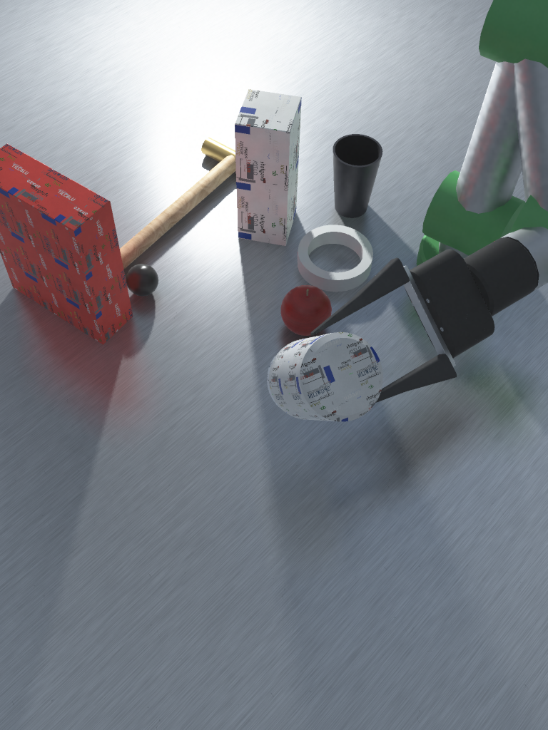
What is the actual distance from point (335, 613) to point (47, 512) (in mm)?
337

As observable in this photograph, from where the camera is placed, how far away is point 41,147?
1287 millimetres

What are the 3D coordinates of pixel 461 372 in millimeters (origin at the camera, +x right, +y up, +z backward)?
(237, -9, -1051)

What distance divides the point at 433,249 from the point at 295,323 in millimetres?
231

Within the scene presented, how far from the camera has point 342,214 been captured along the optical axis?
1207 mm

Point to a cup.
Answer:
(354, 177)

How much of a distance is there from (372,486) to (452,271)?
261 millimetres

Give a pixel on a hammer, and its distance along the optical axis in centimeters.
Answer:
[183,201], 118.7 centimeters

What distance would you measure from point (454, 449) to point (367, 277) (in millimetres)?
282

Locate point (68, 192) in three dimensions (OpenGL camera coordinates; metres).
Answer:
(-0.230, 0.194, -0.935)

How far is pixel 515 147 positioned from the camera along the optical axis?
962 millimetres

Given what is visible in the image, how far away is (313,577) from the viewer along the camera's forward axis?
2.927 feet

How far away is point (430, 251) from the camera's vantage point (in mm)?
1124

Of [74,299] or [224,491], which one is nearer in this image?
[224,491]

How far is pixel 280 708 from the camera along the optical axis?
0.814 m

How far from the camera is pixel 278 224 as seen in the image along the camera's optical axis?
114.1 centimetres

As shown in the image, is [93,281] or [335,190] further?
[335,190]

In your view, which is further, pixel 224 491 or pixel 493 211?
pixel 493 211

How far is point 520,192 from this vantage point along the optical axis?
1243 mm
